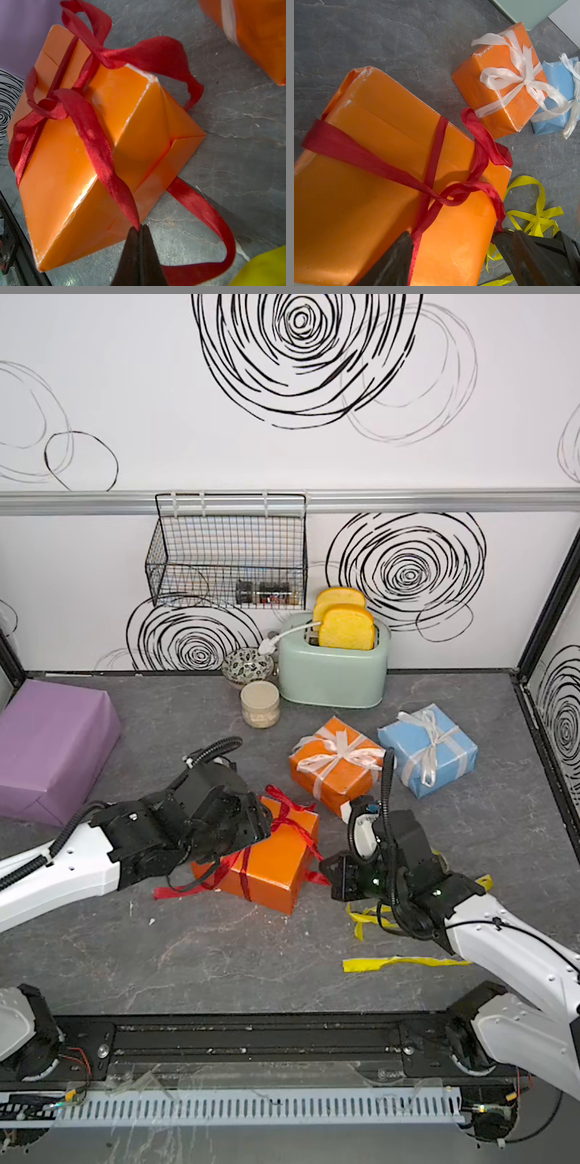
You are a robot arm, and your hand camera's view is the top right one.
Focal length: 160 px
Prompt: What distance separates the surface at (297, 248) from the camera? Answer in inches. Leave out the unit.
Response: 4.2

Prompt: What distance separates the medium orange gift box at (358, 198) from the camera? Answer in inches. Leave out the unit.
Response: 4.7

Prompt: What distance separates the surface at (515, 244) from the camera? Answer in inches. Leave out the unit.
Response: 3.2

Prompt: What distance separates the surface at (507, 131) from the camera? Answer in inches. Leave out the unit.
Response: 9.9

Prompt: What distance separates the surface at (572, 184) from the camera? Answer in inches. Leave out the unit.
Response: 16.9

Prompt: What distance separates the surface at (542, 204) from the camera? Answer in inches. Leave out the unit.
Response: 13.6

